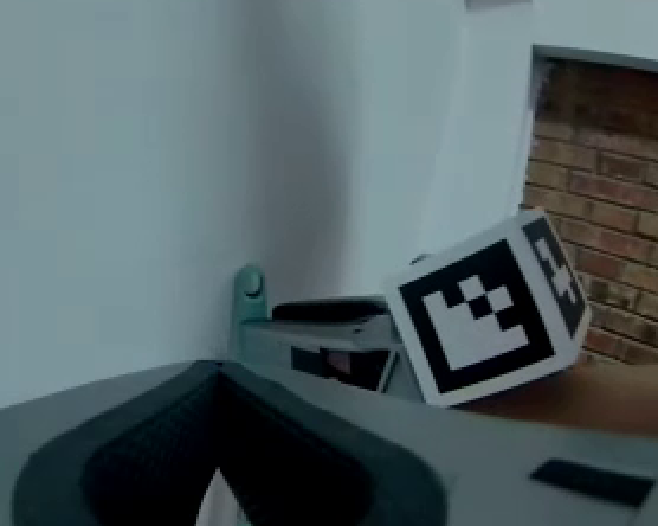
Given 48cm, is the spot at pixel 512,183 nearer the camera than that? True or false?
false

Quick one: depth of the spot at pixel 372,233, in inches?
The estimated depth of the spot at pixel 372,233 from the camera is 20.3in.

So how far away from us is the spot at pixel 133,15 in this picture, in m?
The distance between the lens and the spot at pixel 133,15 is 0.126m.

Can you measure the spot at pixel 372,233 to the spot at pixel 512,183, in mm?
The actual distance between the spot at pixel 372,233 and the spot at pixel 512,183 is close to 439mm.

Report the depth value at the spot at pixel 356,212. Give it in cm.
The depth of the spot at pixel 356,212 is 43.8cm.

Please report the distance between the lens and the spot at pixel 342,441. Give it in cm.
The z-distance from the camera to the spot at pixel 342,441 is 7.3cm.

